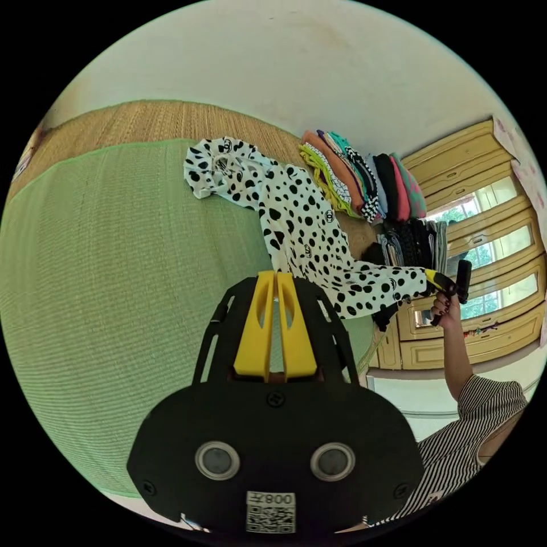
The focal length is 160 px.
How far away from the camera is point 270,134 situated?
0.475 m

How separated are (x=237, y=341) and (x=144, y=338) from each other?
212 mm

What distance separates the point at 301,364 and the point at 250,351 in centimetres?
2.4

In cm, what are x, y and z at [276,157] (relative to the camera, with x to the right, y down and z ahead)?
(0.4, -41.0, 45.2)

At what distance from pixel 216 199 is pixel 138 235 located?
164 mm

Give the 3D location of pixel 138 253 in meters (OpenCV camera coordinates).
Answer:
(-0.215, -0.039, 0.196)

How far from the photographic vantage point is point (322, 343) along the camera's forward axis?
0.072 m

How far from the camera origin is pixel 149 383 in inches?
6.39

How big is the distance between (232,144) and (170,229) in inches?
10.94

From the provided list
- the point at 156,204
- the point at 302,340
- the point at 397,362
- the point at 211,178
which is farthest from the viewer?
the point at 397,362

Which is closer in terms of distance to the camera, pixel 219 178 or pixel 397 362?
pixel 219 178

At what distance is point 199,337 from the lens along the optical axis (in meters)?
0.225

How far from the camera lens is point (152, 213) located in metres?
0.216

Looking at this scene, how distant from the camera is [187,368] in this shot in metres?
0.203

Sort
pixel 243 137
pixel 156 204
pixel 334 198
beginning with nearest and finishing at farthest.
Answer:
1. pixel 156 204
2. pixel 243 137
3. pixel 334 198

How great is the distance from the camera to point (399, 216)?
71.5cm

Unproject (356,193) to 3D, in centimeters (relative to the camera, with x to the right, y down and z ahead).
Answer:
(29.8, -31.4, 49.7)

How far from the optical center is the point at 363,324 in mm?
510

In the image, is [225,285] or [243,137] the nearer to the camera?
[225,285]

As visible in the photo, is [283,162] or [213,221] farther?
[283,162]

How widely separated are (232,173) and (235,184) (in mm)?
34

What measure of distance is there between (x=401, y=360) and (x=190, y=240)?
6.192 ft

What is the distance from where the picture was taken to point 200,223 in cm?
26.4
